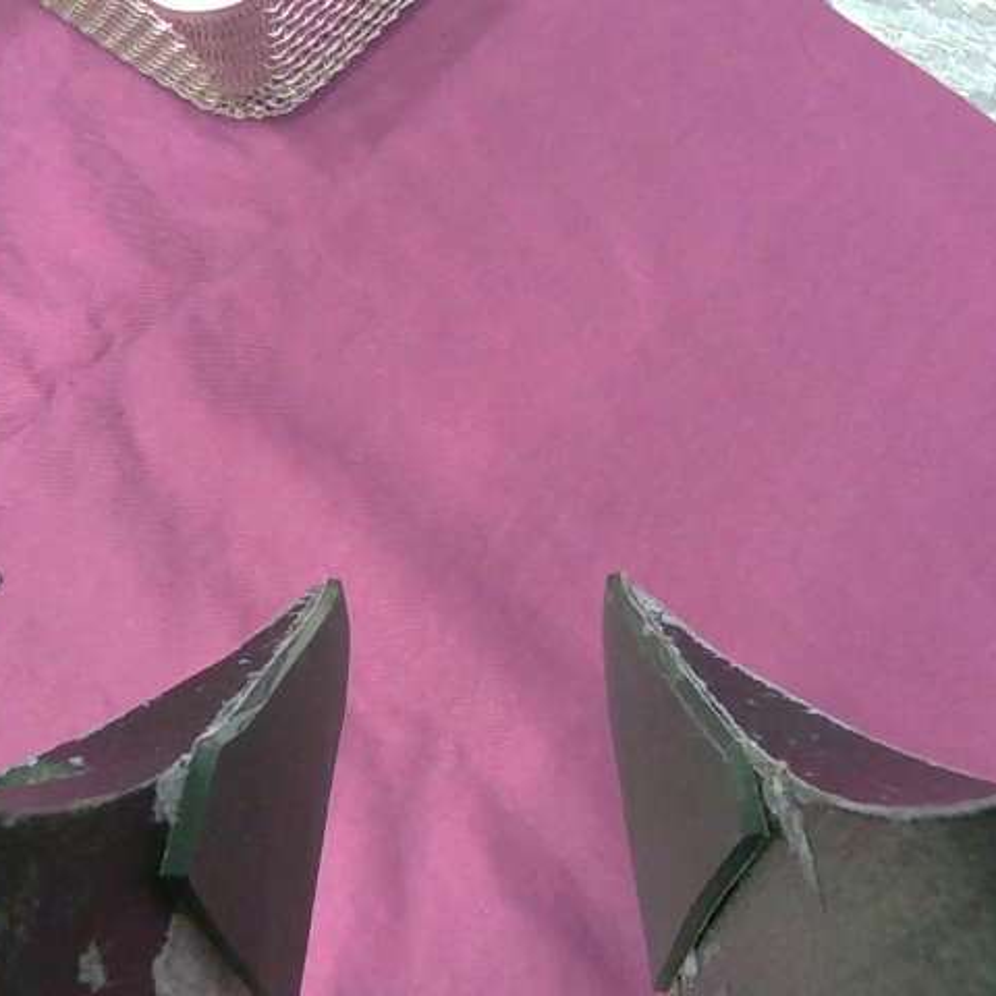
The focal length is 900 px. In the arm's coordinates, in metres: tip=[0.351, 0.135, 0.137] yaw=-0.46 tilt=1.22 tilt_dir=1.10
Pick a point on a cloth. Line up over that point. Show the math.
Cloth: at (638, 301)
Where the gripper would land: (463, 696)
Offset right in the image ≈ 0.059 m
Offset up in the image ≈ 0.134 m
Image right, in the arm's axes = (cos(yaw), sin(yaw)) = (cos(-0.46), sin(-0.46)) = (0.896, -0.444)
Image up, in the arm's axes = (-sin(yaw), cos(yaw)) = (0.444, 0.896)
Move = offset right × image right + offset up × image up = 0.059 × (0.896, -0.444) + 0.134 × (0.444, 0.896) = (0.112, 0.094) m
New position = tip + move = (0.351, 0.135) + (0.112, 0.094) = (0.463, 0.229) m
Length of the move = √(0.112² + 0.094²) = 0.146 m
Lined up already (within 0.02 m)? 0.146 ≥ 0.02, so no
